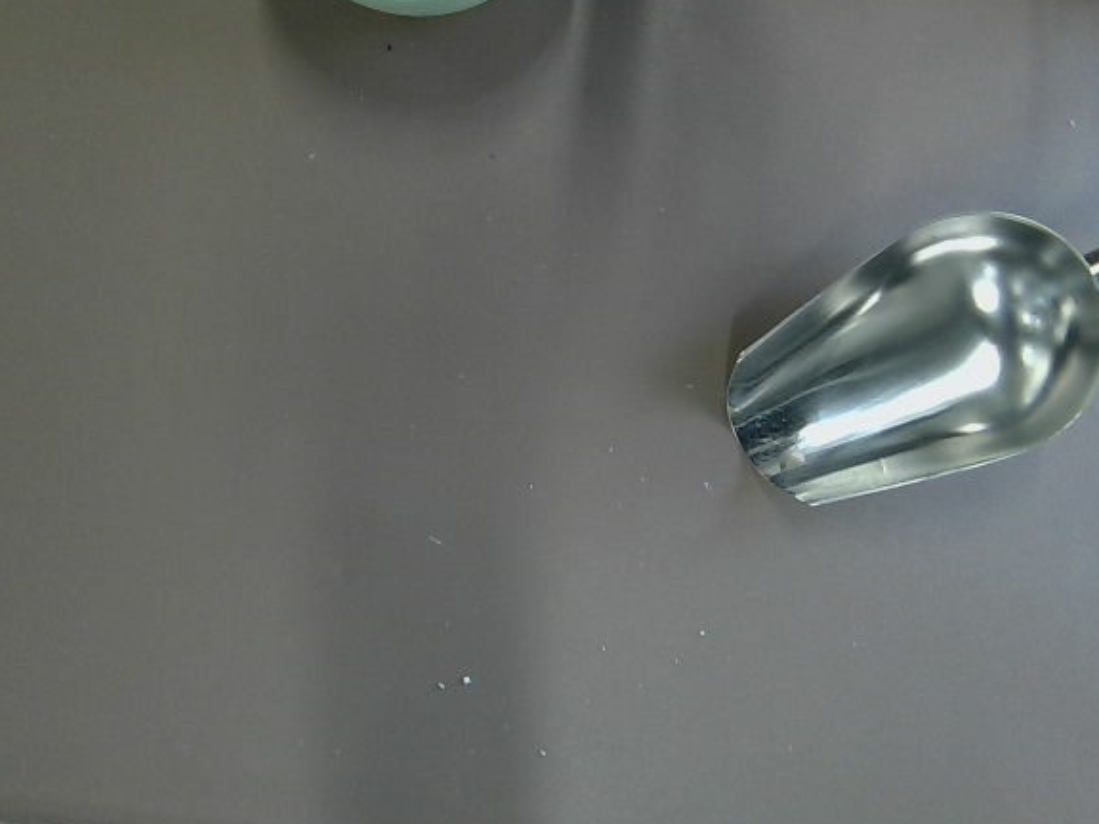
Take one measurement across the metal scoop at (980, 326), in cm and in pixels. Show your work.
True size ≈ 9.7 cm
Endpoints: (945, 221), (1021, 450)
Apparent size = √((1021 − 945)² + (450 − 221)²) = 241 px
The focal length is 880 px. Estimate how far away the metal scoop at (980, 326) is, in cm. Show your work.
Depth = focal length × true size / apparent size = 880 × 9.7 / 241 = 35.4 cm
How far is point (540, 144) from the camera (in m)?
0.38
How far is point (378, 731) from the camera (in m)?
0.37
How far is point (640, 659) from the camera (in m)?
0.38
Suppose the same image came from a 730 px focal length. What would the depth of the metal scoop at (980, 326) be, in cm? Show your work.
Depth = focal length × true size / apparent size = 730 × 9.7 / 241 = 29.4 cm
